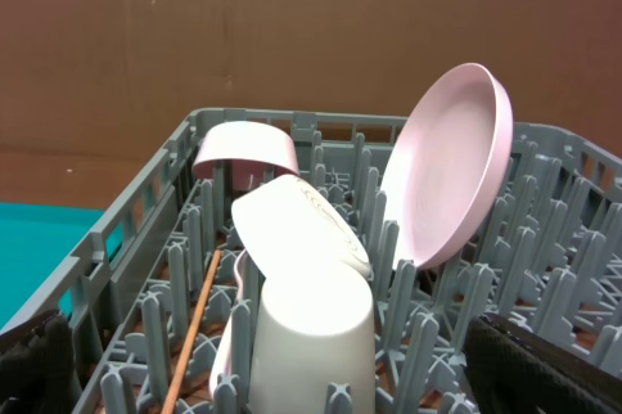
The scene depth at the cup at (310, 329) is 8in.
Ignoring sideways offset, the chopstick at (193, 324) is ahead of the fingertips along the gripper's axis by 6in.
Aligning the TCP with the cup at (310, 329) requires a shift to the right.
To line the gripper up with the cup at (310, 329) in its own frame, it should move 1in right and 3in down.
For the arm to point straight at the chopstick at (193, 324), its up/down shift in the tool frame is 6in down.
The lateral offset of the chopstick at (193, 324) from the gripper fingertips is 2in left.
